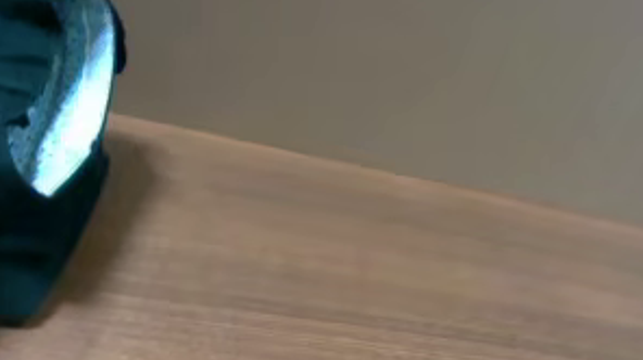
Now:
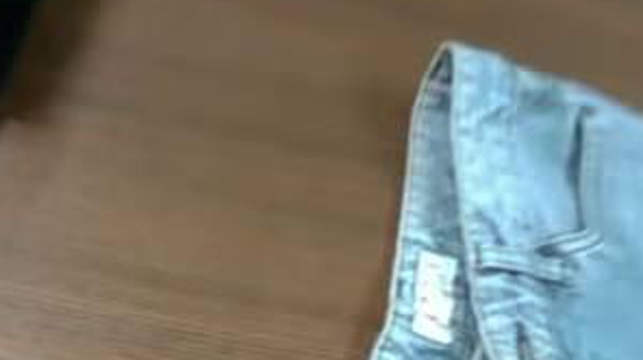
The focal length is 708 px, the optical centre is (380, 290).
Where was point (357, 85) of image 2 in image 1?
[347, 272]
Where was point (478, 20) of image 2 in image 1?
[443, 225]
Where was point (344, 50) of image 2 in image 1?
[334, 249]
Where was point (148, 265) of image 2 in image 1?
out of view
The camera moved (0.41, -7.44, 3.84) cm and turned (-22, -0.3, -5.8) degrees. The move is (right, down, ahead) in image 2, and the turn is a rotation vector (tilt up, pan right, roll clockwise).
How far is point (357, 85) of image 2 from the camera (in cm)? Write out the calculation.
In image 1: (347, 272)
Lens distortion: small
Without the rotation = (347, 272) rotated by (22, 0.3, 5.8) degrees = (365, -20)
Disparity in y = -20 − 85 = -105 px
Pixels from centre = -20 − 290 = -310 px
Depth = (focal length × move down − pixels from centre × move ahead) / disparity = (708 × (-7.44) − (-310) × 3.84) / (-105) = (-5267.52 − (-1190.4)) / (-105) = -4077.12 / (-105) = 38.8 cm
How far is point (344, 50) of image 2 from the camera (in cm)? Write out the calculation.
In image 1: (334, 249)
Lens distortion: small
Without the rotation = (334, 249) rotated by (22, 0.3, 5.8) degrees = (353, -49)
Disparity in y = -49 − 50 = -99 px
Pixels from centre = -49 − 290 = -339 px
Depth = (focal length × move down − pixels from centre × move ahead) / disparity = (708 × (-7.44) − (-339) × 3.84) / (-99) = (-5267.52 − (-1301.76)) / (-99) = -3965.76 / (-99) = 40.1 cm
